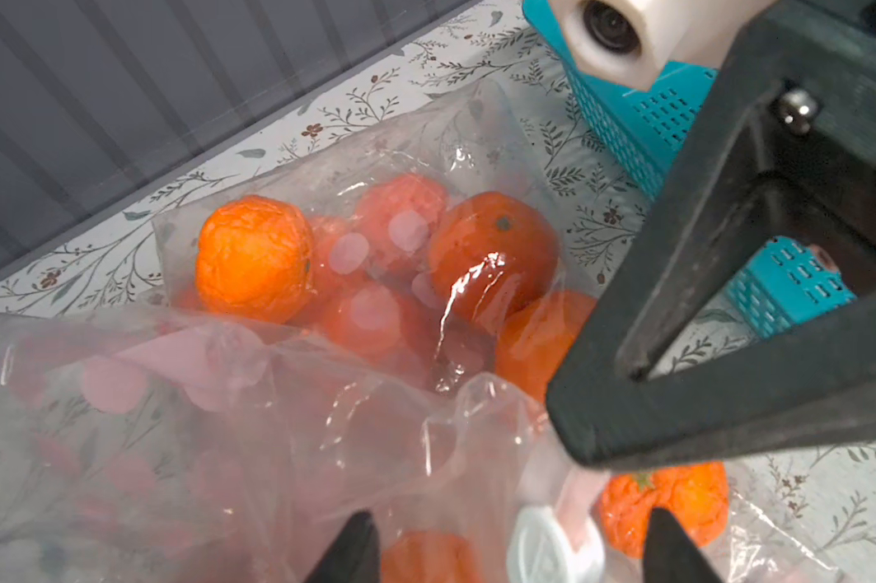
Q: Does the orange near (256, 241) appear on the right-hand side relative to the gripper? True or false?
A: false
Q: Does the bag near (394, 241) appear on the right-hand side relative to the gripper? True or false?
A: false
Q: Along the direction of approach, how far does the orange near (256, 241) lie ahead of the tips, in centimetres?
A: 18.3 cm
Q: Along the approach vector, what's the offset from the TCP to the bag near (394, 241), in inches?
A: 9.2 in
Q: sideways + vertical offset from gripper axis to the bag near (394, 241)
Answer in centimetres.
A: left by 6.8 cm and down by 7.4 cm
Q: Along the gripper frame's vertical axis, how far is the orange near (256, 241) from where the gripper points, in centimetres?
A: down by 4.6 cm
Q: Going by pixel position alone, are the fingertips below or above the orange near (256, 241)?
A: below
